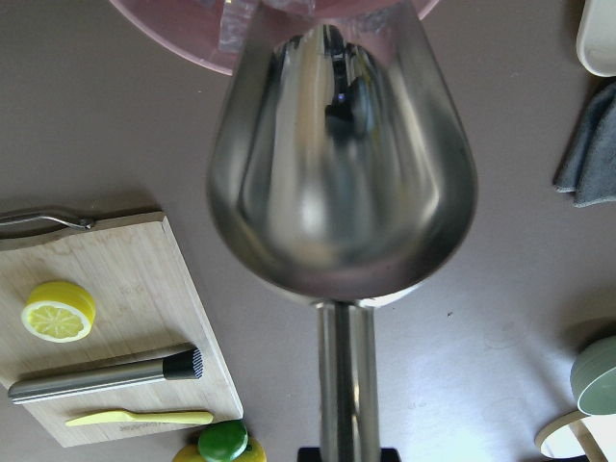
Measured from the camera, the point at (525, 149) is 39.3 centimetres away.
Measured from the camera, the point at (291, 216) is 12.5 centimetres away.
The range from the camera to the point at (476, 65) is 34.3 centimetres.
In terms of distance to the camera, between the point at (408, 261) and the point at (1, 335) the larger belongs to the point at (1, 335).
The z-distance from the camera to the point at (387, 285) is 11.8 centimetres.
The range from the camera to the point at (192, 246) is 41.8 centimetres.
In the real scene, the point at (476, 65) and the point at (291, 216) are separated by 28.3 centimetres, point to point.
